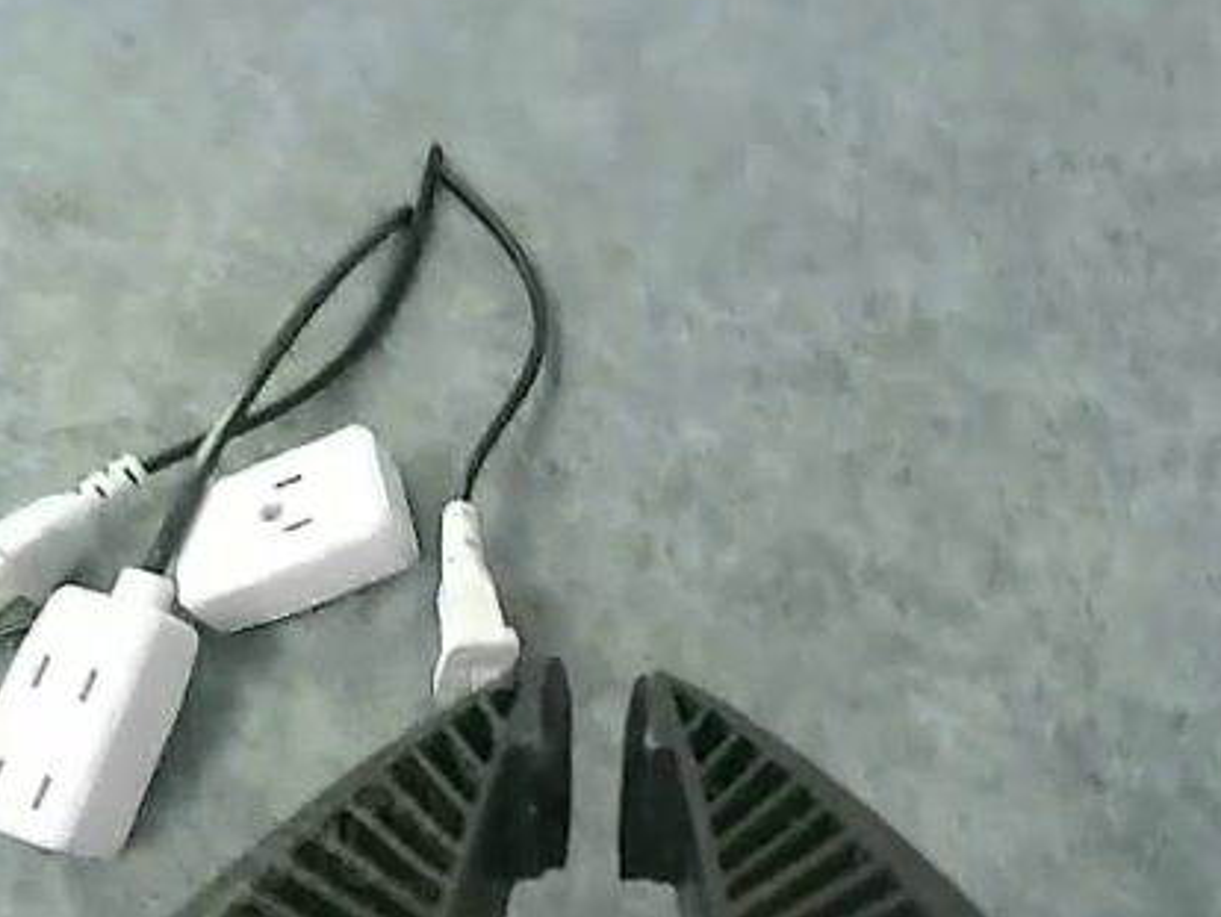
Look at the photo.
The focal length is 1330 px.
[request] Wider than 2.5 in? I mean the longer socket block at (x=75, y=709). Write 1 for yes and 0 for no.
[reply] 0
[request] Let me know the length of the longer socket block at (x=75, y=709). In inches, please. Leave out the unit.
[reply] 2.3
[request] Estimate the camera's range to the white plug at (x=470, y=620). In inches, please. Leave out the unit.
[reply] 10.6
